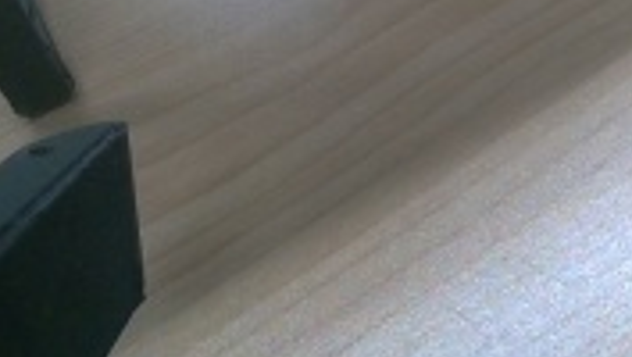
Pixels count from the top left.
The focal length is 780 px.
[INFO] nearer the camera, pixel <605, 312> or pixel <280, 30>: Pixel <605, 312>
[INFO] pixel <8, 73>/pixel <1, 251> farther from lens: Pixel <8, 73>
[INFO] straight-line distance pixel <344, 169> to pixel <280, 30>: 4.5 cm
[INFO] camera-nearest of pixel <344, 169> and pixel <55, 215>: Pixel <55, 215>
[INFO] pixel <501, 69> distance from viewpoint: 16.5 cm
